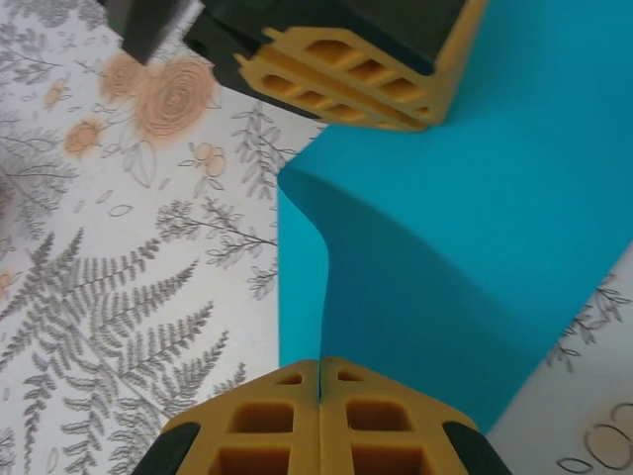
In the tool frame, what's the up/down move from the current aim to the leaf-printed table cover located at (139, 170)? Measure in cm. up: 2.2 cm
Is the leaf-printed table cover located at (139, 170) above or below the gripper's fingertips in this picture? above
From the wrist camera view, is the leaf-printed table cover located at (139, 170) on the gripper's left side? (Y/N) Y
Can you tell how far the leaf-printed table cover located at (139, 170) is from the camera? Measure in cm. ~17.4 cm
